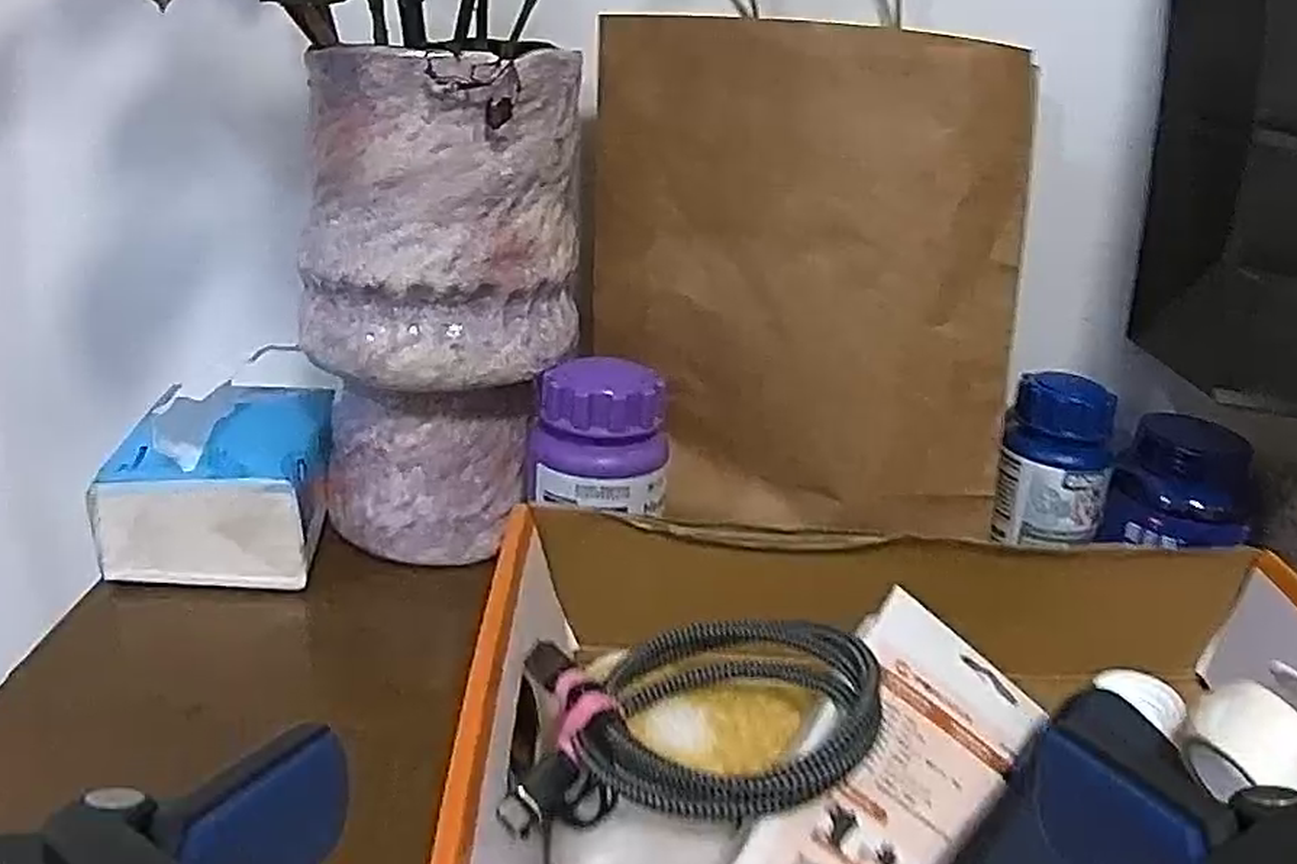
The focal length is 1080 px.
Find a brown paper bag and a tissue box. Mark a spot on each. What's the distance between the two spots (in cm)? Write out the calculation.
Brown paper bag: pixel (810, 194), depth ≈ 48.2 cm
Tissue box: pixel (213, 489), depth ≈ 45.2 cm
Gap across the image ≈ 30.0 cm
Depth gap = 48.2 - 45.2 = 3.0 cm
Total distance = √(gap across the image² + depth gap²) = √(30.0² + 3.0²) = 30.1 cm
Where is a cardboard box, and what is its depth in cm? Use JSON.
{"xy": [576, 582], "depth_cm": 43.5}
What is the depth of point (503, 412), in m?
0.502
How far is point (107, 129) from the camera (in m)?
0.552
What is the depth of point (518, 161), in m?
0.445
